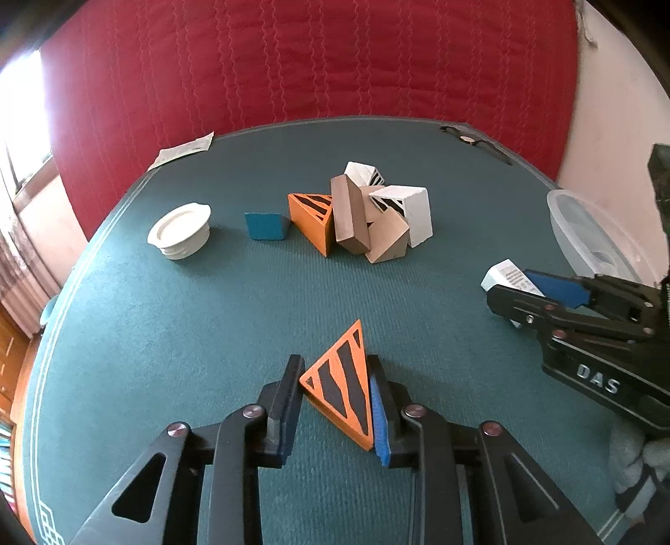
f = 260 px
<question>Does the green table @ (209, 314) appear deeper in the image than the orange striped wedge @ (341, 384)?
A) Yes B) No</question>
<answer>A) Yes</answer>
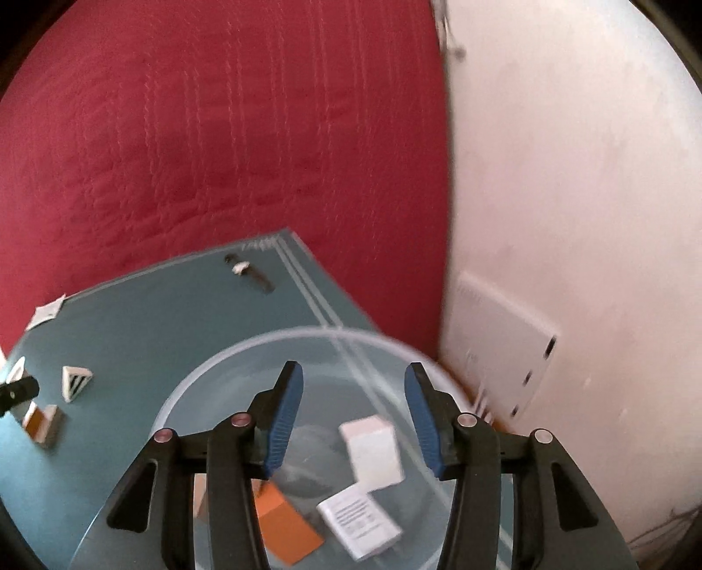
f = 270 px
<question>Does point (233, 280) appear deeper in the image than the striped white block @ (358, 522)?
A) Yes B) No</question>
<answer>A) Yes</answer>
